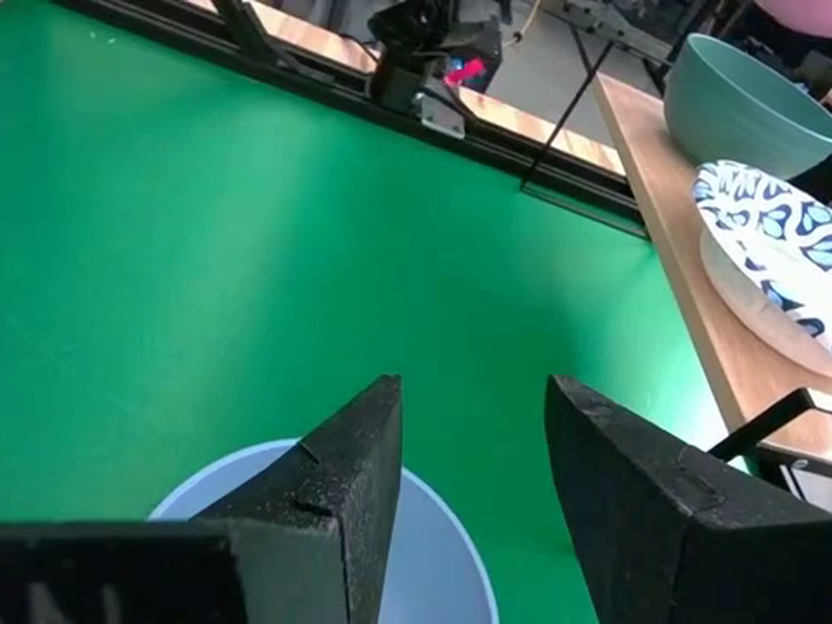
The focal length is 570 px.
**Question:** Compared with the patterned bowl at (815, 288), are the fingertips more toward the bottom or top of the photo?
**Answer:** bottom

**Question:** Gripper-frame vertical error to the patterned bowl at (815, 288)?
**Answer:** 2.4 in down

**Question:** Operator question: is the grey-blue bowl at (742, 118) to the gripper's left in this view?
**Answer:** no

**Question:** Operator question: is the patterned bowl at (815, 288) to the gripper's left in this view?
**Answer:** no

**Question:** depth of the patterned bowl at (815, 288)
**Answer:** approximately 14.7 in

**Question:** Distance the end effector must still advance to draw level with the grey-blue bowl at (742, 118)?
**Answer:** approximately 13.2 in

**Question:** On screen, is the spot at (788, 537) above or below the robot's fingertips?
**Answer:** below

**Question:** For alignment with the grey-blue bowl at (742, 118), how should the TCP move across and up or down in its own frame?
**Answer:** 8.4 in right and 1.7 in up

